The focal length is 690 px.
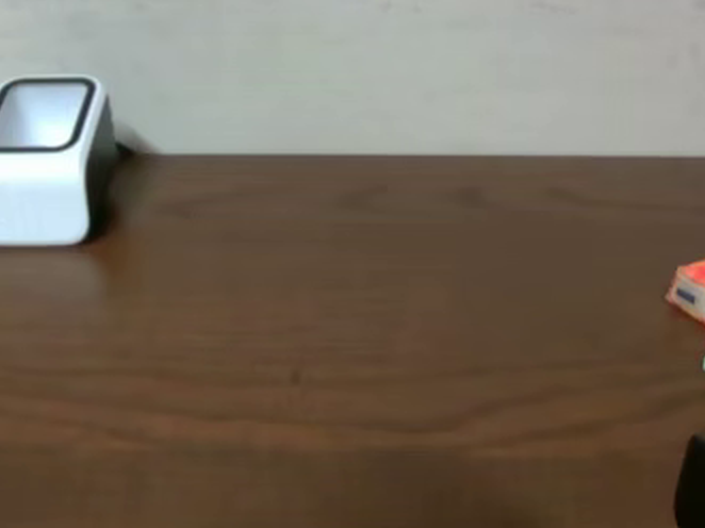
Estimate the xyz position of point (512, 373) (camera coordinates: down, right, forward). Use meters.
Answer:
(0.058, 0.084, 0.374)

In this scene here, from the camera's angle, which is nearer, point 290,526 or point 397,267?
point 290,526

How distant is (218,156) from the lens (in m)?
0.617

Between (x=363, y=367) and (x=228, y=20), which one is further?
(x=228, y=20)

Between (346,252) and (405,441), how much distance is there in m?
0.176

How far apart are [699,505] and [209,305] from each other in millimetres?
354

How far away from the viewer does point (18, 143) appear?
0.467 m

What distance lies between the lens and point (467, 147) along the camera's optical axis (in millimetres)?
619

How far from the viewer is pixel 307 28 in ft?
1.846

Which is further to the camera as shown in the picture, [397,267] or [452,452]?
[397,267]

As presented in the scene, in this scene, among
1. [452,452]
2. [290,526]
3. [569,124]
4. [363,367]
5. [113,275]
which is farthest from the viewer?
[569,124]

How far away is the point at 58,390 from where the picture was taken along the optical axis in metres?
0.354

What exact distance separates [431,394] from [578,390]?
76 millimetres

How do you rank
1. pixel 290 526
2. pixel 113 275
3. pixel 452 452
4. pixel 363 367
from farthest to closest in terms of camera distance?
pixel 113 275 → pixel 363 367 → pixel 452 452 → pixel 290 526

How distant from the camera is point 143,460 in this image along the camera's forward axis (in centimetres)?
31.6

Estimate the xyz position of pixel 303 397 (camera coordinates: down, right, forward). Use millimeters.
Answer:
(68, -26, 355)

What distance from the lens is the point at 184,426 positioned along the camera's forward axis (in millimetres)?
335

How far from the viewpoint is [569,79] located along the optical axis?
589 mm

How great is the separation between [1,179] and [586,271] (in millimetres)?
392

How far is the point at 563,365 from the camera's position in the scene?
1.246ft

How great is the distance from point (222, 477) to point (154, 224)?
0.820 ft

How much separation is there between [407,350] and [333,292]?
0.230 ft

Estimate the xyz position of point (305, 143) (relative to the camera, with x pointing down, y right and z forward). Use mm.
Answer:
(-107, -42, 615)
